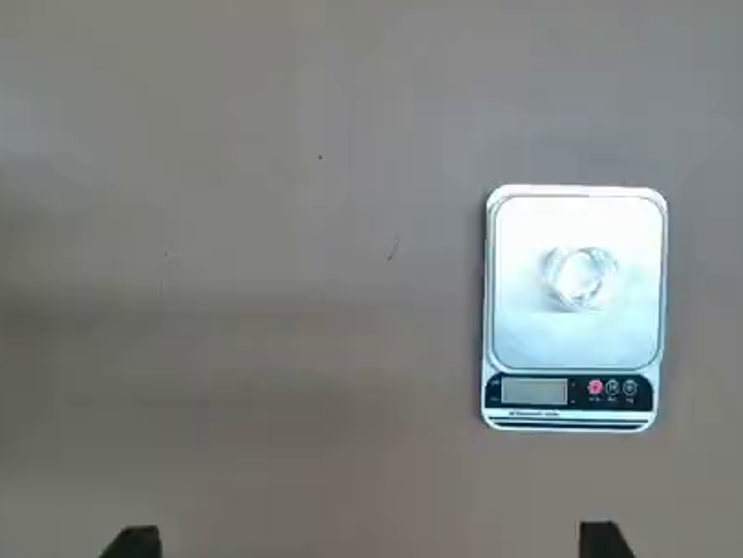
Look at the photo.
1. What forward advance puts the fingertips level with the scale seen at (573, 295)? Use a full sentence.
Along where the gripper points, the separation between its tips and the scale seen at (573, 295) is 41.1 centimeters.
2. The scale seen at (573, 295) sideways from the fingers: how far? Use a full sentence.
The off-center distance of the scale seen at (573, 295) from the gripper centerline is 13.2 centimeters right.
